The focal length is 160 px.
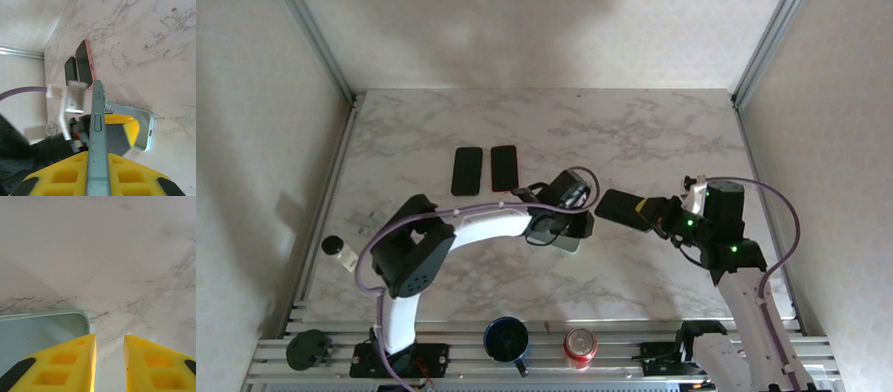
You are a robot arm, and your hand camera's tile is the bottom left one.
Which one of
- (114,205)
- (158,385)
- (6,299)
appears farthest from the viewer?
(114,205)

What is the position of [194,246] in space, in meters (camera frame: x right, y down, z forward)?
(0.107, -0.052, 0.168)

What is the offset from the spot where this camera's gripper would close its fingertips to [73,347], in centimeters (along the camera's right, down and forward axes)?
(-1.9, -0.5, -2.1)

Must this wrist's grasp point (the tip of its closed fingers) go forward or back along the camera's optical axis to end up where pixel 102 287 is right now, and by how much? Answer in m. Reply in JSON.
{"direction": "forward", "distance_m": 0.041}

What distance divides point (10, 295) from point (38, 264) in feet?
0.095

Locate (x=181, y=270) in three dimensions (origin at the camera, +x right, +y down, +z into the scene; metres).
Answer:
(0.089, -0.025, 0.164)

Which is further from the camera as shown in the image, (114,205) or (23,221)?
(114,205)

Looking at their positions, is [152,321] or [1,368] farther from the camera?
[152,321]

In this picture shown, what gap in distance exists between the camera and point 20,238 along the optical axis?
0.115 metres

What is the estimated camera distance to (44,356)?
6.8 centimetres

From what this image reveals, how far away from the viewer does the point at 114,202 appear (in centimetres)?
13.5

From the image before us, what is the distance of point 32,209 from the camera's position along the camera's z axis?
0.380 ft

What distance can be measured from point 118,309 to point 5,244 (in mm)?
98

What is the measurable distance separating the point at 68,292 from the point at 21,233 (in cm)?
5.2

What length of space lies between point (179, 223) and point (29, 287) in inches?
6.11

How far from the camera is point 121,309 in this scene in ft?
0.468

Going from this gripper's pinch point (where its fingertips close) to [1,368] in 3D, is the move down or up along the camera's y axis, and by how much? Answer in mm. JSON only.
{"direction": "down", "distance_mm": 23}

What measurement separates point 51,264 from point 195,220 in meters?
0.159

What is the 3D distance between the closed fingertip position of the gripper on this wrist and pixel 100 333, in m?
0.043

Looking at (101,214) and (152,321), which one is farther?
(152,321)

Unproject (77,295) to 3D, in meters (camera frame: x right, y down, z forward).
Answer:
(-0.016, 0.001, 0.130)

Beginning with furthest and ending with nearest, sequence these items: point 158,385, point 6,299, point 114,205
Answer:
1. point 114,205
2. point 6,299
3. point 158,385

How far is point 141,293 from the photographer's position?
149 mm

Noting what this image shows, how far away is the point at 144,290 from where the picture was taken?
15.0cm

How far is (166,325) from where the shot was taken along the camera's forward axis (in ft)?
0.526

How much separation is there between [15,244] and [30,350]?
0.077 meters

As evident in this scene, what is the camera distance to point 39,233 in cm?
11.8
